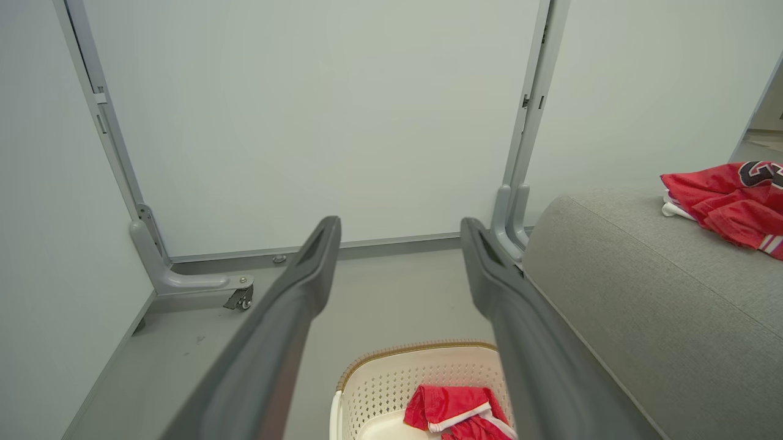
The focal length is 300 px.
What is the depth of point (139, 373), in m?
0.562
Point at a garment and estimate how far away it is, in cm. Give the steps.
Pixel: (457, 408)
Opposite edges: (405, 411), (504, 415)
Size in pixels = √((504 - 405)² + (415 - 411)²) = 99 px
Real size ≈ 16.3 cm
Depth = focal length · real size / size in pixels = 300 · 16.3 / 99 = 49.4 cm
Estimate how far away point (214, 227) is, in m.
0.743
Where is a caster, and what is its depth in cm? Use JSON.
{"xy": [240, 301], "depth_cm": 69.3}
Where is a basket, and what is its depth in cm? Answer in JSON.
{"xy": [384, 374], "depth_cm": 47.5}
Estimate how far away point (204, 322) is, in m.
0.675
